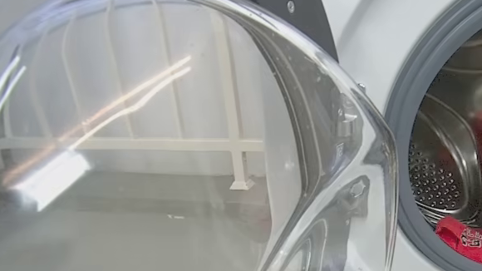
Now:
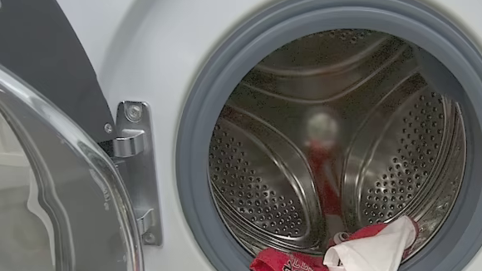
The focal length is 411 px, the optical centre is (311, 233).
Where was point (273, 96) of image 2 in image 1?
[445, 70]
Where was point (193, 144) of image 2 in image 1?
[399, 120]
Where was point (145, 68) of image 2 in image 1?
[361, 54]
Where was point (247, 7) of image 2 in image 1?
out of view
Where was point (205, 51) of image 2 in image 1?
[417, 33]
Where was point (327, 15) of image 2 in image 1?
out of view
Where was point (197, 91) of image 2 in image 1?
[407, 70]
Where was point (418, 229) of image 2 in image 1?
out of view
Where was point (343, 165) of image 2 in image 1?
out of view
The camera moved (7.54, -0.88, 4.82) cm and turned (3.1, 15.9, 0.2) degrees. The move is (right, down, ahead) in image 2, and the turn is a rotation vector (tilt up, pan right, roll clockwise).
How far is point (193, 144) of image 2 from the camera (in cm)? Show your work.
Match in image 1: (399, 120)
Lens distortion: small
Without the rotation = (399, 120) rotated by (-3.1, -15.9, -0.2) degrees = (283, 146)
Disparity in x = 283 - 193 = 90 px
Pixels from centre = 283 - 311 = -28 px
Depth = (focal length × move right - pixels from centre × move ahead) / disparity = (411 × 7.54 - (-28) × 4.82) / 90 = (3098.94 - (-134.96)) / 90 = 3233.9 / 90 = 35.9 cm
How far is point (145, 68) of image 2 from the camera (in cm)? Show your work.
Match in image 1: (361, 54)
Lens distortion: small
Without the rotation = (361, 54) rotated by (-3.1, -15.9, -0.2) degrees = (246, 79)
Disparity in x = 246 - 145 = 101 px
Pixels from centre = 246 - 311 = -65 px
Depth = (focal length × move right - pixels from centre × move ahead) / disparity = (411 × 7.54 - (-65) × 4.82) / 101 = (3098.94 - (-313.3)) / 101 = 3412.24 / 101 = 33.8 cm
